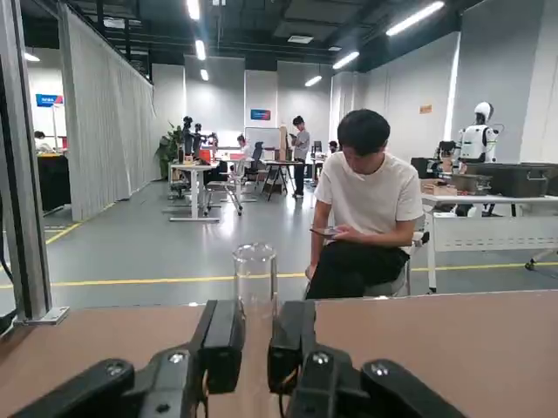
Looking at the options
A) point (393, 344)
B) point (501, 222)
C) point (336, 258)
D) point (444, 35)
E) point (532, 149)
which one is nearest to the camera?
point (393, 344)

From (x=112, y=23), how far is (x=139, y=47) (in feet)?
1.937

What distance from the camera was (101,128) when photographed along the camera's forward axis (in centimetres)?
476.8

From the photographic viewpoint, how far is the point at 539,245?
2.492 m

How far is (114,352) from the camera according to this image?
491 millimetres

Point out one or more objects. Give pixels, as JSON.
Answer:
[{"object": "test tube", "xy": [255, 277]}]

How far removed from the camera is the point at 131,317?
58.6 centimetres

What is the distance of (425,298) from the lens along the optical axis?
69.7 cm

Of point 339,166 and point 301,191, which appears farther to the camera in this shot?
point 301,191

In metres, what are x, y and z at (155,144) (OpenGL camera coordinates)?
(-2.508, 1.366, -6.693)

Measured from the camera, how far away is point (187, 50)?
20.965 ft

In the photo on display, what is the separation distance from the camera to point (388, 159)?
4.717 feet

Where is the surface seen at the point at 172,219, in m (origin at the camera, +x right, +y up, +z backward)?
(-1.449, -0.085, -4.464)

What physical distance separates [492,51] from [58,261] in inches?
227.71

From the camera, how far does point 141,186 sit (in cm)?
646.9

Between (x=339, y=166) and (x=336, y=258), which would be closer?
(x=336, y=258)

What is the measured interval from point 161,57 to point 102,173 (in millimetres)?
2855

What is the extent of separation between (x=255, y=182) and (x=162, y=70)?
278.7cm
